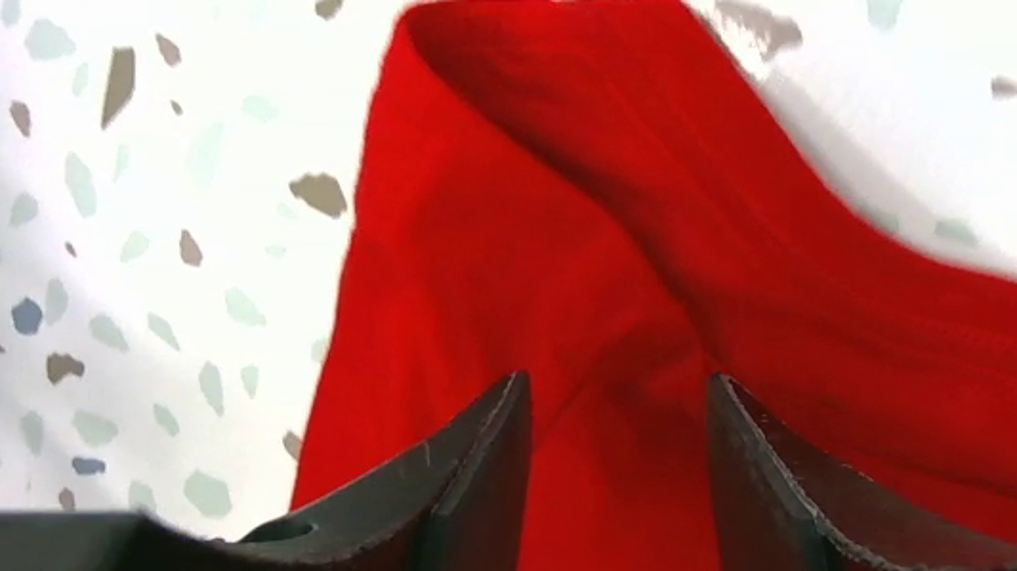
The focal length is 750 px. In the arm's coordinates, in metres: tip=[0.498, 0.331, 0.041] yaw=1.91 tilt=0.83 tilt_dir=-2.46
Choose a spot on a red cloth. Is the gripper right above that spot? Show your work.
Red cloth: at (588, 209)
Spot straight below the gripper: (644, 374)
Gap right in the image ~ -0.011 m
Gap up in the image ~ 0.037 m
Image right, in the arm's axes = (cos(yaw), sin(yaw)) = (cos(1.91), sin(1.91)) = (-0.333, 0.943)
Image up, in the arm's axes = (-sin(yaw), cos(yaw)) = (-0.943, -0.333)
Move = gap right * image right + gap up * image up = -0.011 * (-0.333, 0.943) + 0.037 * (-0.943, -0.333) = (-0.031, -0.023) m
New position = tip + move = (0.498, 0.331) + (-0.031, -0.023) = (0.467, 0.308) m
Distance to move = sqrt((-0.031)**2 + (-0.023)**2) = 0.039 m
Lined up (within 0.02 m)? 0.039 >= 0.02, so no
